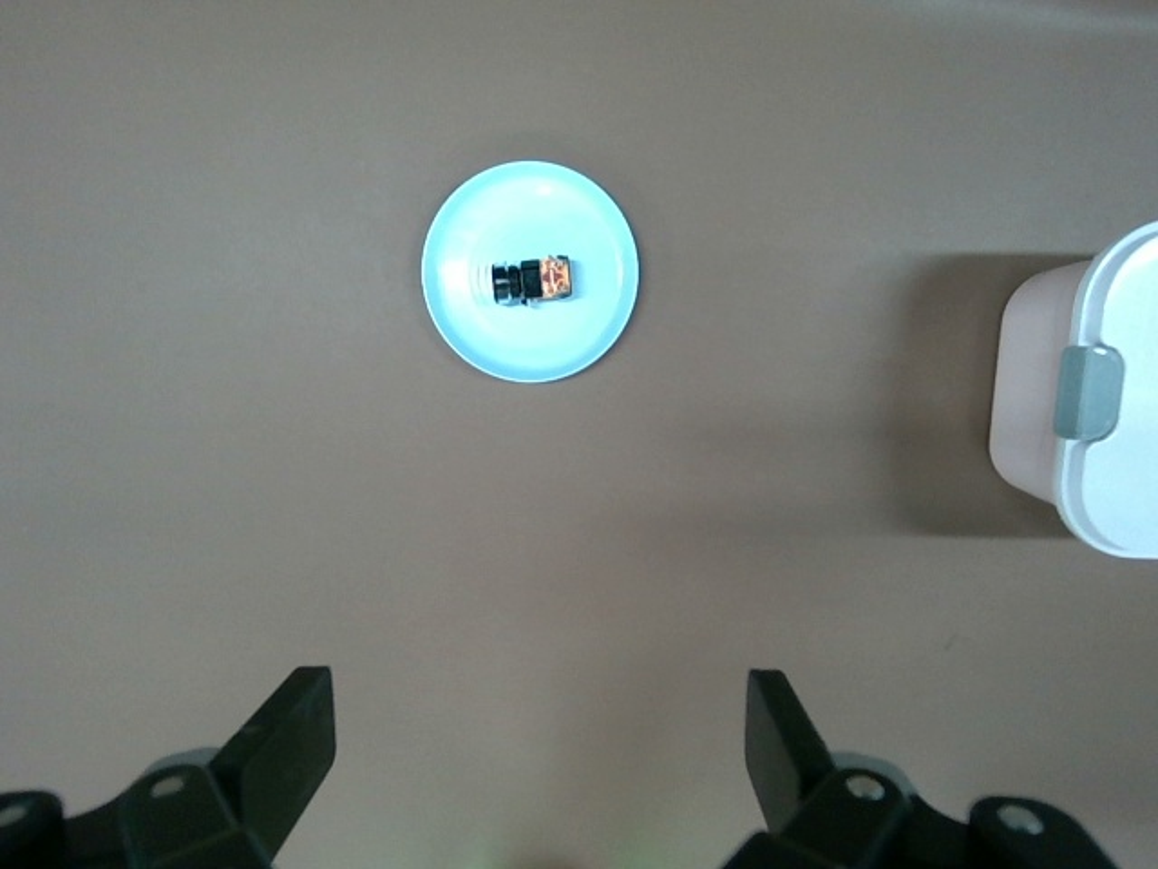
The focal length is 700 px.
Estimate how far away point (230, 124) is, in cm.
60.2
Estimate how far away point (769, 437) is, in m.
0.64
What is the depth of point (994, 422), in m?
0.62
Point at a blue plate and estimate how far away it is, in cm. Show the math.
Position in the image: (516, 212)
Edge pixels: (530, 162), (530, 381)
Apparent size = 381 − 162 = 219 px
Actual size ≈ 18.5 cm
Depth = focal length × actual size / apparent size = 700 × 18.5 / 219 = 59.1 cm
